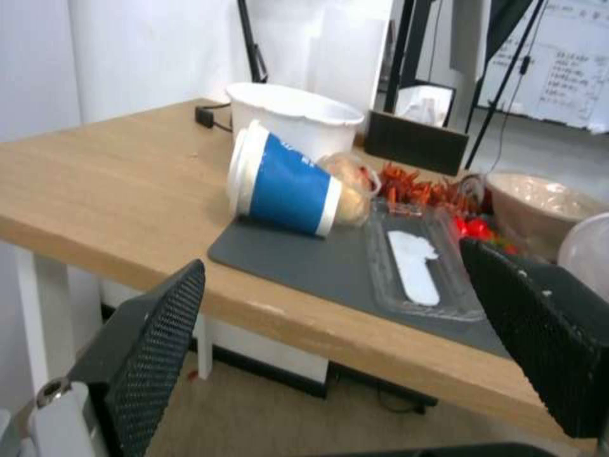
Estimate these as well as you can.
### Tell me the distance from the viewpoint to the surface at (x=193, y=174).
44.5 cm

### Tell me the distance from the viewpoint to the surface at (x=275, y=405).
107.0 cm

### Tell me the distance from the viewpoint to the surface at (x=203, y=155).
51.5 cm

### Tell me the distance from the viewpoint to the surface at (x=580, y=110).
223.5 cm

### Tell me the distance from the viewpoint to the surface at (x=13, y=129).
75.8 cm

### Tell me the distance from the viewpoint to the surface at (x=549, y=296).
7.6 cm

